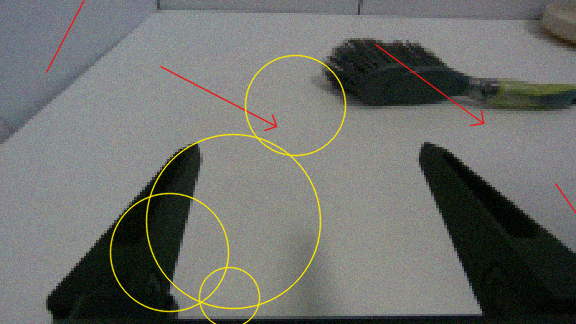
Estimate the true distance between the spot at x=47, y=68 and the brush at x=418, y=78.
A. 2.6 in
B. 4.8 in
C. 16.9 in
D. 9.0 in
C.
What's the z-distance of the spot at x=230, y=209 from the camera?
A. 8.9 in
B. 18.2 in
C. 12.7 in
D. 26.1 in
A.
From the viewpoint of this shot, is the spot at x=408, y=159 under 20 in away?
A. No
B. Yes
B.
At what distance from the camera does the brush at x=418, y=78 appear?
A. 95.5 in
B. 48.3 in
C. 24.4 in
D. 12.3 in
D.
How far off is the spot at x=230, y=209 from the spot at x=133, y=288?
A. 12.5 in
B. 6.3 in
B.
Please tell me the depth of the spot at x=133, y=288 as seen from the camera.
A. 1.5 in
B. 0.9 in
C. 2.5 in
C.
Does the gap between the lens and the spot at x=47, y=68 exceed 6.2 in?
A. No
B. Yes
B.
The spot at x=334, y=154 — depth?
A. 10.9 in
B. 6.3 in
A.
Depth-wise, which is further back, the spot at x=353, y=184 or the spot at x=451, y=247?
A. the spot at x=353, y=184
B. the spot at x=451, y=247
A.
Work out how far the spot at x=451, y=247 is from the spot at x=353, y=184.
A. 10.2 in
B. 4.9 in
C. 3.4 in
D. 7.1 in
C.
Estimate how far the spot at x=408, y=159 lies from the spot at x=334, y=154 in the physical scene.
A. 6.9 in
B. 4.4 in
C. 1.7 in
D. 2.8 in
D.
